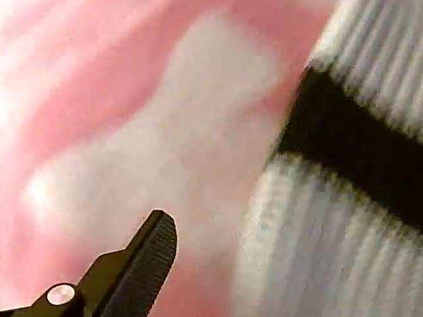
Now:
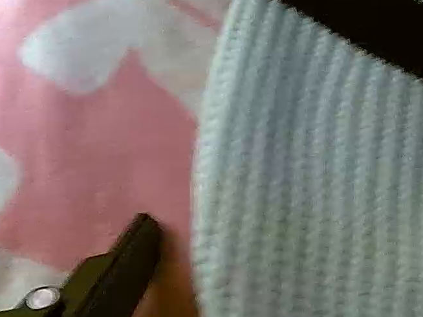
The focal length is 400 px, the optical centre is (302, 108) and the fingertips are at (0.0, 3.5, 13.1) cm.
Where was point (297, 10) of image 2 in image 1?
[332, 186]
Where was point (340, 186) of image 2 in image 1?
out of view
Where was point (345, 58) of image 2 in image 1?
[375, 238]
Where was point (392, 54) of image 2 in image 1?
out of view
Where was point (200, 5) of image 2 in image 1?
[225, 162]
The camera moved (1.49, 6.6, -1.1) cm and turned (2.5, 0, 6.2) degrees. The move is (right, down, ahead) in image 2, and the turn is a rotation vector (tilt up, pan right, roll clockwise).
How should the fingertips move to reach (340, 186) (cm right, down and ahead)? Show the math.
Match in image 1: out of view, so can't triangulate
Depth ≈ 12.3 cm
Right of the camera = (x − centre x) × depth / focal length = (340 − 302) × 12.3 / 400 = 1.2 cm
Down from the camera = (y − centre y) × depth / focal length = (186 − 108) × 12.3 / 400 = 2.4 cm
From the fingertips = (right, down, depth) − fingertips = (1.2, 2.4, 12.3) − (0.0, 3.5, 13.1) = (1.2, -1.1, -0.8) cm
Would the fingertips close on that exact spot? maybe
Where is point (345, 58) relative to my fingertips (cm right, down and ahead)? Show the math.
Match in image 1: (375, 238)
Lens distortion: small
With the camera's turn undone = (375, 238) rotated by (-2.5, 0, -6.2) degrees = (391, 249)
Disparity in y = 249 − 58 = 191 px
Pixels from centre = 249 − 108 = 141 px
Depth = (focal length × move down − pixels from centre × move ahead) / disparity = (400 × 6.6 − 141 × (-1.1)) / 191 = (2640 − (-155.1)) / 191 = 2795.1 / 191 = 14.6 cm
Right of the camera = (x − centre x) × depth / focal length = (345 − 302) × 14.6 / 400 = 1.6 cm
Down from the camera = (y − centre y) × depth / focal length = (58 − 108) × 14.6 / 400 = -1.8 cm
From the fingertips = (right, down, depth) − fingertips = (1.6, -1.8, 14.6) − (0.0, 3.5, 13.1) = (1.6, -5.3, 1.5) cm
Would the fingertips close on that exact spot? no
